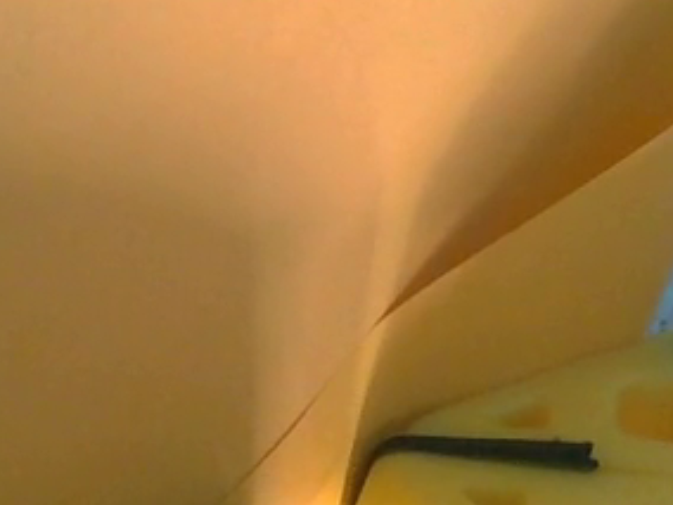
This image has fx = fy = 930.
Operator: Tell me the distance from the viewpoint to the surface at (219,67).
[A] 6.4 cm
[B] 12.4 cm
[C] 24.0 cm
Robot: [A]
Operator: Give an estimate of the distance between the surface at (645,58) and the surface at (347,22).
[A] 15.6 cm
[B] 4.2 cm
[C] 29.9 cm
[D] 8.1 cm
Robot: [B]
Operator: How far does the camera sit from the surface at (5,470)?
[A] 6.8 cm
[B] 12.7 cm
Robot: [A]
Operator: Along the viewing direction, how far away is the surface at (34,449)?
[A] 14.2 cm
[B] 29.4 cm
[C] 6.9 cm
Robot: [C]
Operator: Find the depth of the surface at (278,200).
[A] 12.2 cm
[B] 2.7 cm
[C] 7.4 cm
[D] 4.5 cm
Robot: [C]
Operator: How far off is the surface at (349,463) from whoever took this picture?
[A] 18.1 cm
[B] 9.6 cm
Robot: [B]
